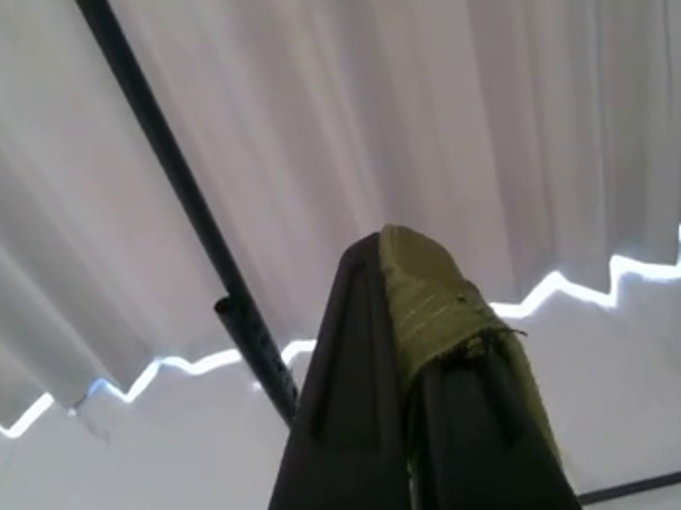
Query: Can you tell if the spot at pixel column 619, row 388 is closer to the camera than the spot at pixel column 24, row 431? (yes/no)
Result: yes
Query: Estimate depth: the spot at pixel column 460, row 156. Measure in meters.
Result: That's 1.31 m.
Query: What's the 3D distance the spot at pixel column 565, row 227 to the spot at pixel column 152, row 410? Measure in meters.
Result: It comes to 1.11 m.
